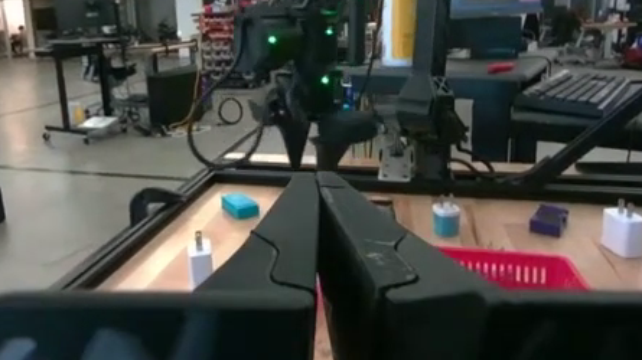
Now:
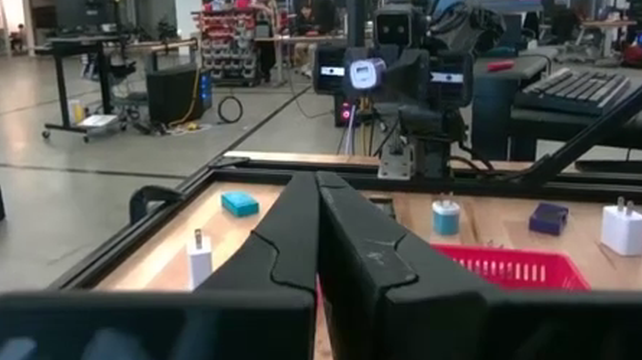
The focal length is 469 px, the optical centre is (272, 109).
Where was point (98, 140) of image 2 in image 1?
[99, 142]
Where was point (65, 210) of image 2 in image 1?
[65, 212]
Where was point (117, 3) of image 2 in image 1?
[117, 5]
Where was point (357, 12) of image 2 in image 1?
[357, 13]
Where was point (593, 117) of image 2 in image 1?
[594, 119]
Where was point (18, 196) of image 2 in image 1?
[18, 198]
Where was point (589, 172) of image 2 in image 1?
[589, 173]
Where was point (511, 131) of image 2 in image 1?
[511, 133]
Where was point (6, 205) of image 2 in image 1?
[6, 207]
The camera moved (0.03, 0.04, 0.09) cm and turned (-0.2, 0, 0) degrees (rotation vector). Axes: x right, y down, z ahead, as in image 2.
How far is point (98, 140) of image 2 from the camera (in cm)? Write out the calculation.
Match in image 1: (99, 142)
Lens distortion: small
With the camera's turn undone = (99, 142) rotated by (0.2, 0, 0) degrees = (99, 140)
Shift in x = 99 - 98 = 1 px, too small to triangulate
Depth by eye ≈ 410.7 cm
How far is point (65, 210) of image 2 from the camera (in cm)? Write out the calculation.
Match in image 1: (65, 212)
Lens distortion: small
With the camera's turn undone = (65, 212) rotated by (0.2, 0, 0) degrees = (65, 210)
Shift in x = 65 - 65 = 0 px, too small to triangulate
Depth by eye ≈ 271.9 cm
